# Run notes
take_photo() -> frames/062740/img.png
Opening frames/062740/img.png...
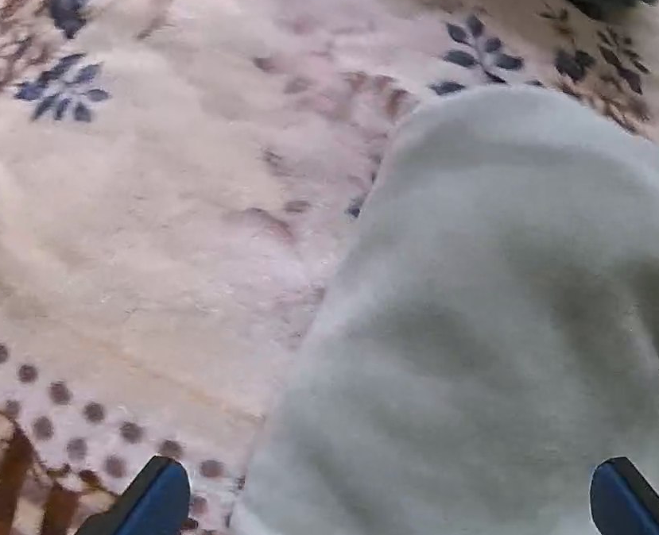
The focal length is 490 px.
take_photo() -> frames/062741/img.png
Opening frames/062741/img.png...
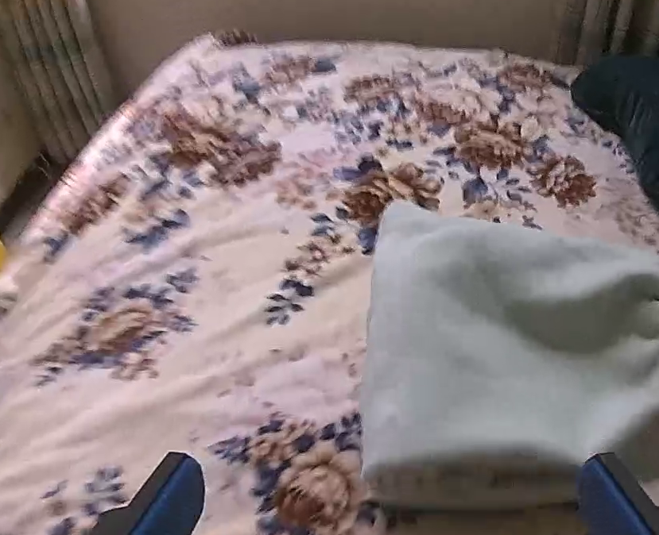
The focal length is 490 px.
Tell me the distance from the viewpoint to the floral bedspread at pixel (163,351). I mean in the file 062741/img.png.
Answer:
0.615 meters
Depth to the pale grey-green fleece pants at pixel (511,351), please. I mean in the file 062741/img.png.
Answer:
0.338 meters
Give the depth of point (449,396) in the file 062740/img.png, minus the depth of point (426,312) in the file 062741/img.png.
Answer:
-0.153 meters
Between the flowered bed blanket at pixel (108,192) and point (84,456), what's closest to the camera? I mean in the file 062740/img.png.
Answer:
point (84,456)
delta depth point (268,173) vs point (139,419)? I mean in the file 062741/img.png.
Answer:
0.297 meters
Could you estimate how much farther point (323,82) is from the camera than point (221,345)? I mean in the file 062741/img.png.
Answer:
0.454 meters
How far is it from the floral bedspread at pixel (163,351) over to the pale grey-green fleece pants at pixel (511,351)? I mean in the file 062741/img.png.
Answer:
0.452 meters
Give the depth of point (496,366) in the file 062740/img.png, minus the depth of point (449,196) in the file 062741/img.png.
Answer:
-0.568 meters
